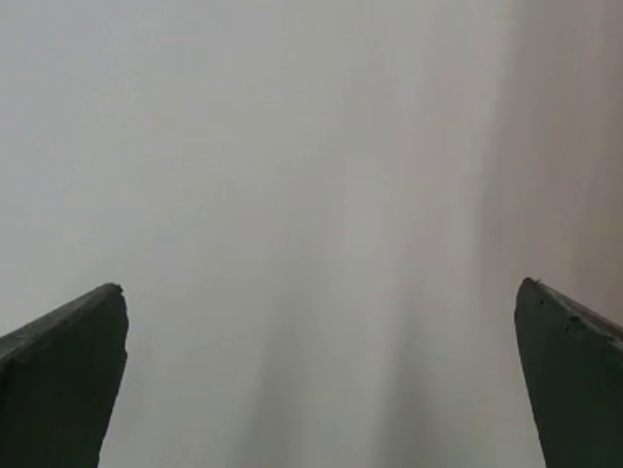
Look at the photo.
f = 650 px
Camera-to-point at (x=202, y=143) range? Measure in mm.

296

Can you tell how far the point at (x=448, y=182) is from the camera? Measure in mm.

278

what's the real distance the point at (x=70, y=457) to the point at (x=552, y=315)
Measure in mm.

94

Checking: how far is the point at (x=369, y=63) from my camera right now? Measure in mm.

314

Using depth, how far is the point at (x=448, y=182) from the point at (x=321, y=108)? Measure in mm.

70

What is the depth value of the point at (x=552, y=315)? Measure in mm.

127

